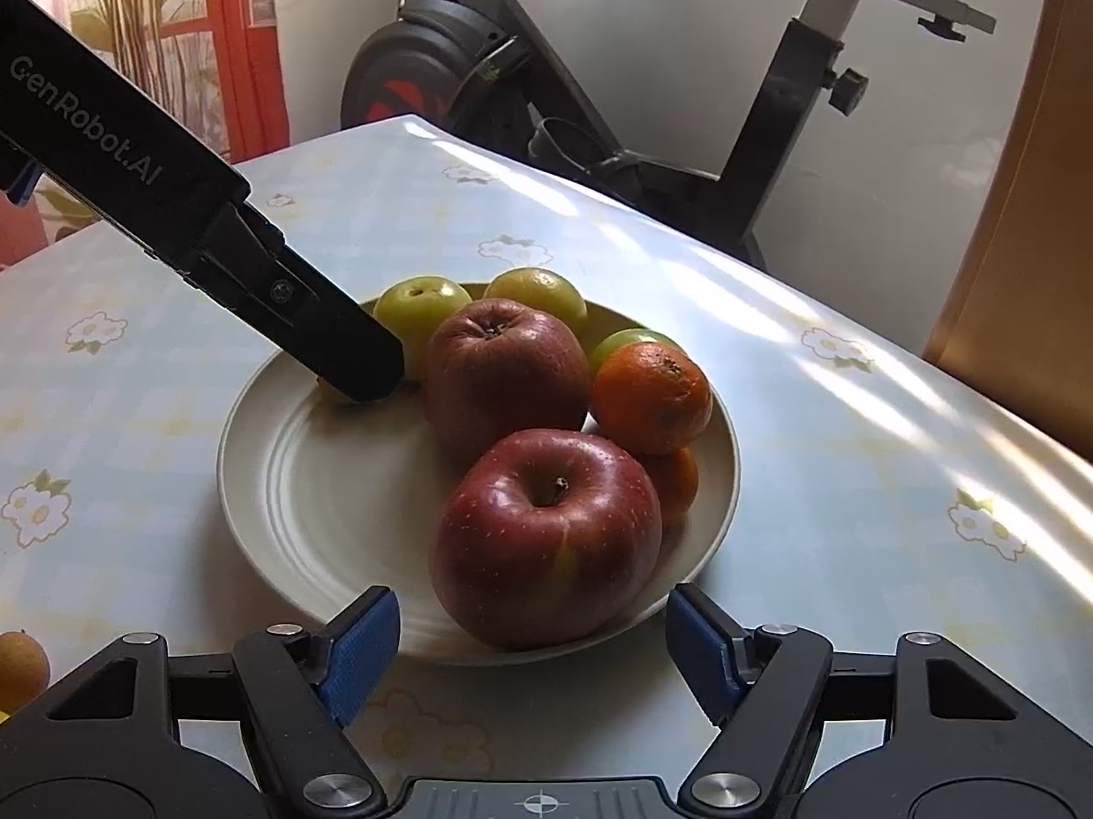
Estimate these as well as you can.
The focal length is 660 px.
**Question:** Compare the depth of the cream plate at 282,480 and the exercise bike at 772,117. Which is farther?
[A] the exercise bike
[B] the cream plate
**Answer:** A

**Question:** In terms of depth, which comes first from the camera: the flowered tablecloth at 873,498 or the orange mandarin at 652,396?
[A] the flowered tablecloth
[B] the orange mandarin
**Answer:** B

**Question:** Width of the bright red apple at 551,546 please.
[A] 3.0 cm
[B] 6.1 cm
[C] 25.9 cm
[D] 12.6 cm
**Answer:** B

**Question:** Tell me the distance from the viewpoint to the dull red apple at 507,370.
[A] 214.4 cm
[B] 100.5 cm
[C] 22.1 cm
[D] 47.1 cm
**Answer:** C

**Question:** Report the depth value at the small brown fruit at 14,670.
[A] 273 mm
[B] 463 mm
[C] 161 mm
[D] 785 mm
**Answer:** C

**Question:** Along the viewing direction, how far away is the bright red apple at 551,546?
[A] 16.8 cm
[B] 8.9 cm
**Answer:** A

